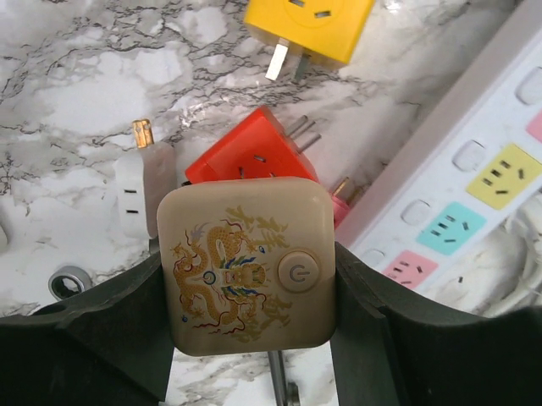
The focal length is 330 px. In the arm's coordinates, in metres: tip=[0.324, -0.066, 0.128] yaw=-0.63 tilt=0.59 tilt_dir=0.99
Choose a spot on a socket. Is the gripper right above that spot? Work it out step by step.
Socket: pixel (474, 169)
Where the gripper would land: (259, 248)
Error right in the picture ≈ 0.116 m
Error up in the picture ≈ 0.028 m
Picture right, in the arm's axes = (cos(yaw), sin(yaw)) = (cos(-0.63), sin(-0.63)) = (0.808, -0.589)
Picture up, in the arm's axes = (-sin(yaw), cos(yaw)) = (0.589, 0.808)
Move = error right * picture right + error up * picture up = 0.116 * (0.808, -0.589) + 0.028 * (0.589, 0.808) = (0.110, -0.046) m
Target = tip + move = (0.324, -0.066) + (0.110, -0.046) = (0.434, -0.112) m
Length of the move = sqrt(0.110^2 + (-0.046)^2) = 0.119 m
Lined up (within 0.02 m)? 0.119 >= 0.02, so no
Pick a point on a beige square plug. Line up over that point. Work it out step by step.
Beige square plug: pixel (246, 254)
Where the gripper would land: (259, 248)
Error right in the picture ≈ -0.001 m
Error up in the picture ≈ 0.017 m
Picture right, in the arm's axes = (cos(yaw), sin(yaw)) = (cos(-0.63), sin(-0.63)) = (0.808, -0.589)
Picture up, in the arm's axes = (-sin(yaw), cos(yaw)) = (0.589, 0.808)
Move = error right * picture right + error up * picture up = -0.001 * (0.808, -0.589) + 0.017 * (0.589, 0.808) = (0.009, 0.014) m
Target = tip + move = (0.324, -0.066) + (0.009, 0.014) = (0.333, -0.052) m
Length of the move = sqrt(0.009^2 + 0.014^2) = 0.017 m
Lined up before the move (within 0.02 m)? 0.017 < 0.02, so yes
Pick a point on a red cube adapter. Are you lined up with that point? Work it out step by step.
Red cube adapter: pixel (254, 156)
Where the gripper would land: (259, 248)
Error right in the picture ≈ -0.006 m
Error up in the picture ≈ 0.034 m
Picture right, in the arm's axes = (cos(yaw), sin(yaw)) = (cos(-0.63), sin(-0.63)) = (0.808, -0.589)
Picture up, in the arm's axes = (-sin(yaw), cos(yaw)) = (0.589, 0.808)
Move = error right * picture right + error up * picture up = -0.006 * (0.808, -0.589) + 0.034 * (0.589, 0.808) = (0.015, 0.031) m
Target = tip + move = (0.324, -0.066) + (0.015, 0.031) = (0.339, -0.035) m
Length of the move = sqrt(0.015^2 + 0.031^2) = 0.034 m
Lined up (within 0.02 m)? 0.034 >= 0.02, so no
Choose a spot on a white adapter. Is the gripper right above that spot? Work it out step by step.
White adapter: pixel (140, 186)
Where the gripper would land: (259, 248)
Error right in the picture ≈ -0.073 m
Error up in the picture ≈ 0.017 m
Picture right, in the arm's axes = (cos(yaw), sin(yaw)) = (cos(-0.63), sin(-0.63)) = (0.808, -0.589)
Picture up, in the arm's axes = (-sin(yaw), cos(yaw)) = (0.589, 0.808)
Move = error right * picture right + error up * picture up = -0.073 * (0.808, -0.589) + 0.017 * (0.589, 0.808) = (-0.049, 0.057) m
Target = tip + move = (0.324, -0.066) + (-0.049, 0.057) = (0.275, -0.009) m
Length of the move = sqrt((-0.049)^2 + 0.057^2) = 0.075 m
Lined up (within 0.02 m)? 0.075 >= 0.02, so no
